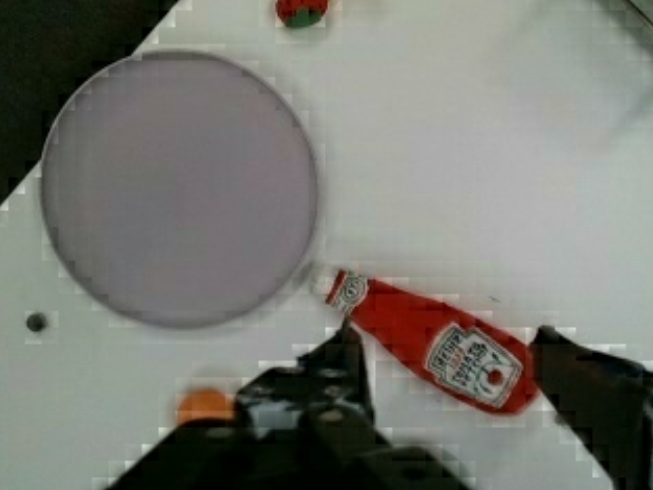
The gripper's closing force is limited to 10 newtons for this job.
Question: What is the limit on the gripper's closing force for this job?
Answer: The closing force is limited to 10 newtons.

Question: Distance to the Ketchup seen at (x=434, y=345) exceeds distance to the surface at (x=651, y=430) by how much? I need it in centimeters. Just the number.
Answer: 42.3

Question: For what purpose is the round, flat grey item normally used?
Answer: Serving or holding food

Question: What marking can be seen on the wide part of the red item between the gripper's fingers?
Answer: It bears a pale label with dark lettering and a small red shape.

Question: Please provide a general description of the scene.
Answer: A white surface holds a round grey plate and a red ketchup bottle lying on its side. The black fingers of a gripper reach in from the bottom of the view, with an orange rounded object partly visible beside them. A small red and green object lies near the top edge, and a small dark round item rests at the left.

